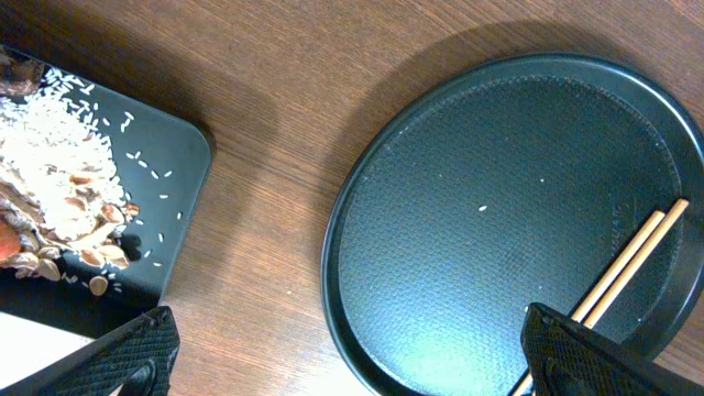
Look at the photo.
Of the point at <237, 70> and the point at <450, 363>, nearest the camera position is the point at <237, 70>.
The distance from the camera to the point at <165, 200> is 29.0 centimetres.
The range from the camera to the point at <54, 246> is 28.5 centimetres.
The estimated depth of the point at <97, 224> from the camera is 28.2 centimetres.
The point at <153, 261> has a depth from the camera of 30.2 centimetres.
